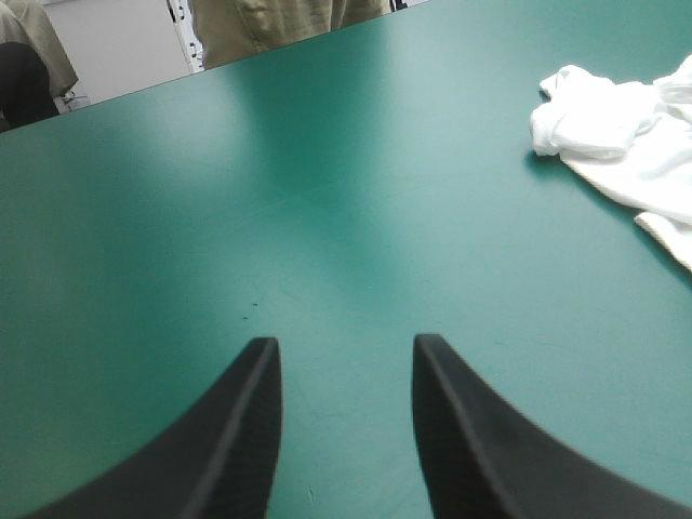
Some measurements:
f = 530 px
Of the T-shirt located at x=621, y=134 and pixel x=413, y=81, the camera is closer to the T-shirt located at x=621, y=134.
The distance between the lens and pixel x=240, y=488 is 0.08 m.
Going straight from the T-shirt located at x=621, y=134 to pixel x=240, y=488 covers 0.47 m.
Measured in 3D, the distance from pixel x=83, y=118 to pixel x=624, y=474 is 0.67 m.
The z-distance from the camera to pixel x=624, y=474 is 0.29 m.
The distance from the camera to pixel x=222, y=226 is 0.48 m.
